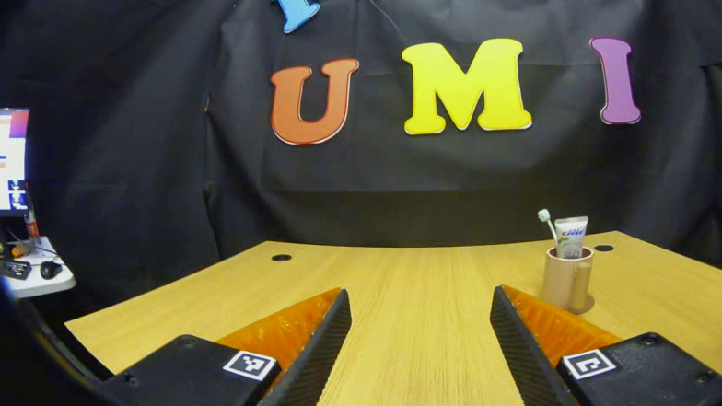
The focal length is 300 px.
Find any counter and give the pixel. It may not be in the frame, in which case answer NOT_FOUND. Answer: (411, 388)
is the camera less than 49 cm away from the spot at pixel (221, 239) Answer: No
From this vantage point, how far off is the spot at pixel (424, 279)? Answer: That's 49.6 cm.
